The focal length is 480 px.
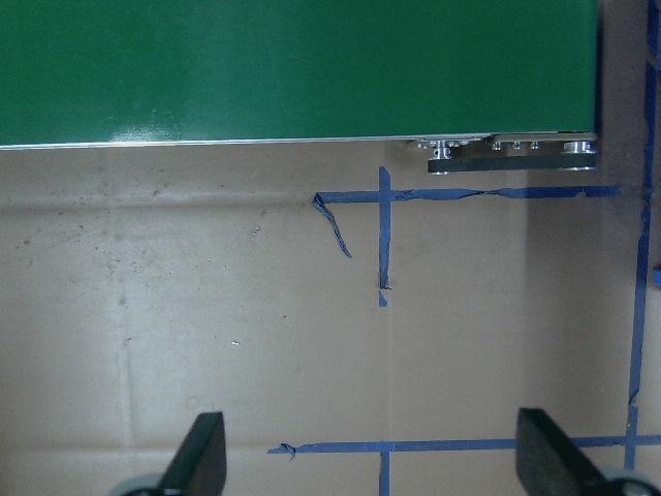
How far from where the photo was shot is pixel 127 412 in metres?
0.462

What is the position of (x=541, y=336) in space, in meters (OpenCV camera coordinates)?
(0.196, 0.083, 0.451)

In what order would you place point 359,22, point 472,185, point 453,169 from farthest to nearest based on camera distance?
point 472,185
point 453,169
point 359,22

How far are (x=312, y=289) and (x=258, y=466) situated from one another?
0.183 metres

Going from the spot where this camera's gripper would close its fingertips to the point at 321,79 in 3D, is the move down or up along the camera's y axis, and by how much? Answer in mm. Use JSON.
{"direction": "up", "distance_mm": 183}

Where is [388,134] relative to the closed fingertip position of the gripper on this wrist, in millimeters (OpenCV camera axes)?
(30, -142, 199)

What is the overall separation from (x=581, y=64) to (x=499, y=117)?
7.2 centimetres

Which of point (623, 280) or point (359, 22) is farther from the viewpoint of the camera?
point (623, 280)

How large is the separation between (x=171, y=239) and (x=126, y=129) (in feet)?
0.374

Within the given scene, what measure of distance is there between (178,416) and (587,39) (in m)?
0.474

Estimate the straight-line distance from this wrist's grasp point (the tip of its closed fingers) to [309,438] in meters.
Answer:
0.331

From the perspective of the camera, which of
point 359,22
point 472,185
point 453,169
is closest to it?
point 359,22

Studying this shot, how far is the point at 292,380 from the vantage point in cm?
45.7

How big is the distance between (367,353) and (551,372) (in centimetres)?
17.5

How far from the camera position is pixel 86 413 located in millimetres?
462

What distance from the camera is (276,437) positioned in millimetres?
464

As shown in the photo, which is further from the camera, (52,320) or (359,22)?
(52,320)

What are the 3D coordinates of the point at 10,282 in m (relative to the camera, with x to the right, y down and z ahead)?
(-0.301, 0.032, 0.447)

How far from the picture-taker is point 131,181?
1.430ft

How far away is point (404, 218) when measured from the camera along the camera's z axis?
43.9 centimetres

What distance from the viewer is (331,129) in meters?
0.360

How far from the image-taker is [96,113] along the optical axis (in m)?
0.361

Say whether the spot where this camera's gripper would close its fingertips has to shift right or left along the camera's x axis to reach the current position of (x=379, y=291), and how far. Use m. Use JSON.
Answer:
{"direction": "right", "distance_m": 0.032}

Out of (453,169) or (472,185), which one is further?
(472,185)

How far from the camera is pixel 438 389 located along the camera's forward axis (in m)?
0.458

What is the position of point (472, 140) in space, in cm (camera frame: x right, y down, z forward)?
(10.6, -8.2, 36.3)

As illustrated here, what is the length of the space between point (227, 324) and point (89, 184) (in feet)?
0.589
